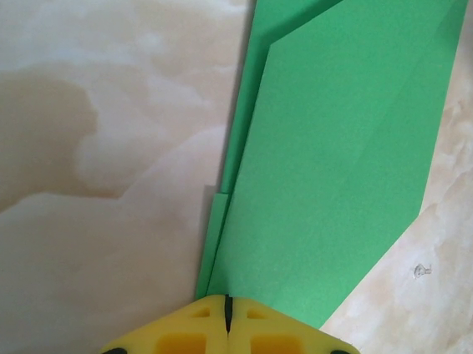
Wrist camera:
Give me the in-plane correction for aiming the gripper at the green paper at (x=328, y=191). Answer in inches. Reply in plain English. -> The move is 1.3in to the right and 1.0in up.
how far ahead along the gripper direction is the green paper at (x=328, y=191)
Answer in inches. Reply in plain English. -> Approx. 1.1in.
